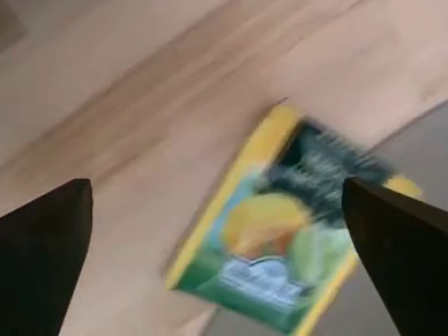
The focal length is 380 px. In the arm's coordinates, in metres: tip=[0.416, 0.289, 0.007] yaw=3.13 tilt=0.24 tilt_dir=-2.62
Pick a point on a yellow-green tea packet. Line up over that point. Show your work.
Yellow-green tea packet: at (289, 223)
Where the gripper would land: (210, 180)
Gap right in the picture ~ 0.027 m
Gap up in the picture ~ -0.016 m
Picture right, in the arm's axes = (cos(yaw), sin(yaw)) = (cos(3.13), sin(3.13)) = (-1.000, 0.012)
Picture up, in the arm's axes = (-sin(yaw), cos(yaw)) = (-0.012, -1.000)
Move = gap right * picture right + gap up * picture up = 0.027 * (-1.000, 0.012) + (-0.016) * (-0.012, -1.000) = (-0.027, 0.016) m
New position = tip + move = (0.416, 0.289) + (-0.027, 0.016) = (0.389, 0.305) m
Length of the move = sqrt((-0.027)**2 + 0.016**2) = 0.031 m
Lined up before the move (within 0.02 m)? 0.031 >= 0.02, so no
